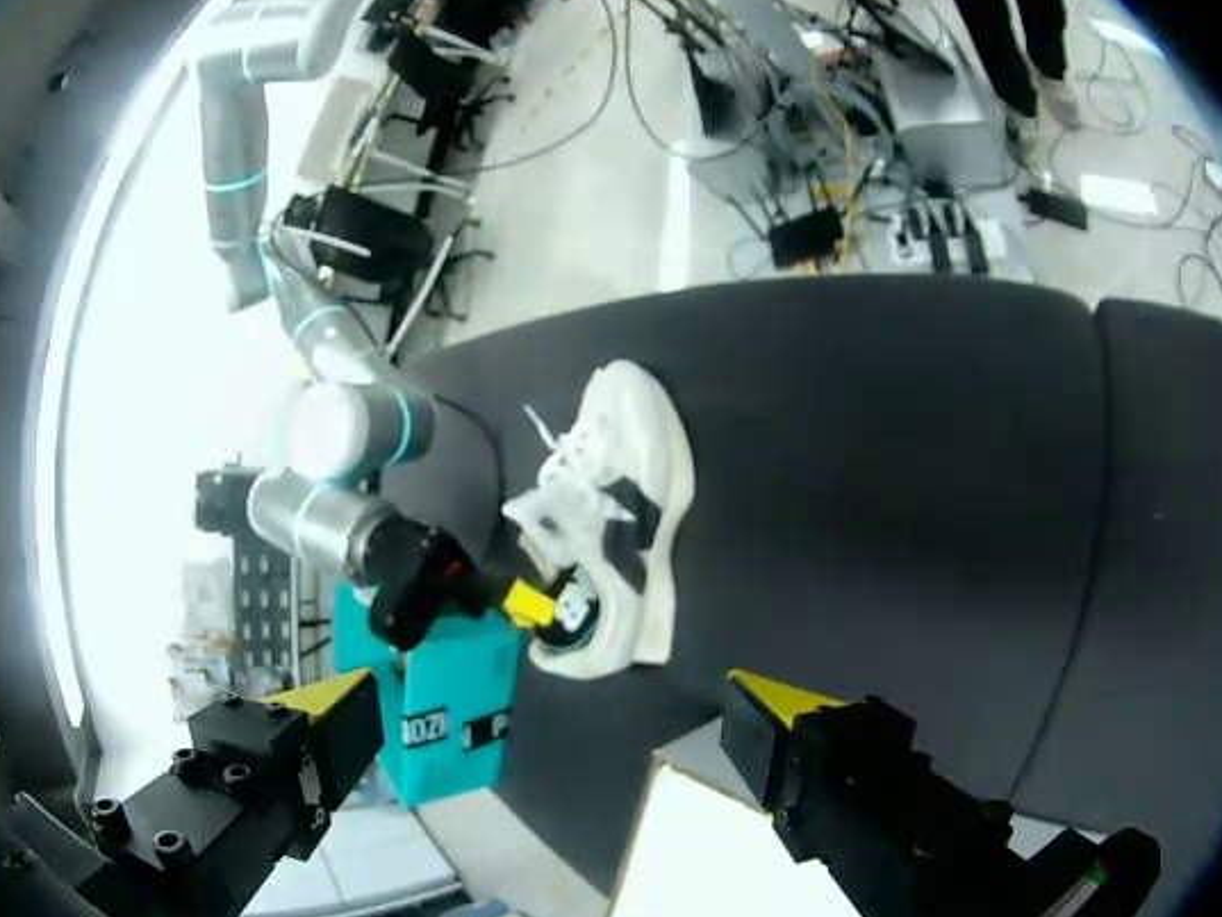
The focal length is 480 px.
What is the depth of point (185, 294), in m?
2.193
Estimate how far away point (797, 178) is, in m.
0.862
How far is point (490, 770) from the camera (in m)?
0.631
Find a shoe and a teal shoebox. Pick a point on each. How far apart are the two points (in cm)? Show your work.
Shoe: pixel (601, 517), depth ≈ 38.3 cm
Teal shoebox: pixel (444, 690), depth ≈ 55.1 cm
Difference across the image ≈ 28.2 cm
Depth difference = 55.1 - 38.3 = 16.8 cm
Straight-line distance = √(difference across the image² + depth difference²) = √(28.2² + 16.8²) = 32.8 cm
